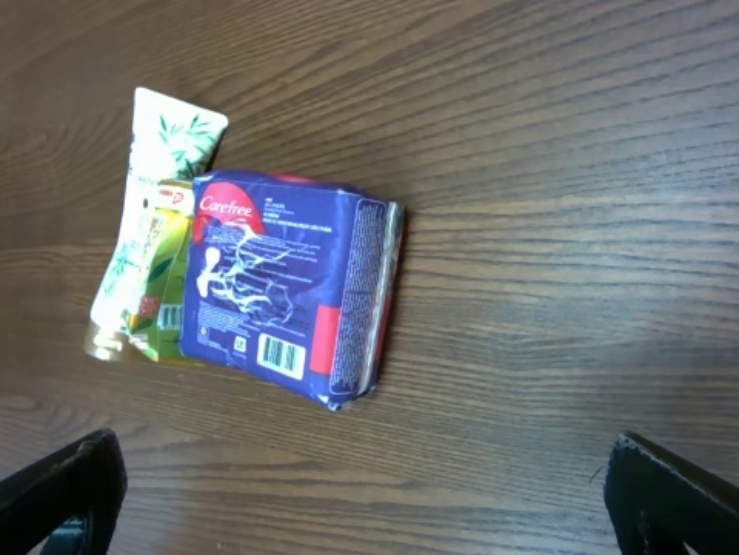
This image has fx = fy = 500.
1. How far laterally do the gripper fingers have to travel to be aligned with the packet at (136, 326) in mm?
Left: 157 millimetres.
2. Forward gap along the tool axis between gripper tips and the packet at (136, 326) in mm?
224 millimetres.
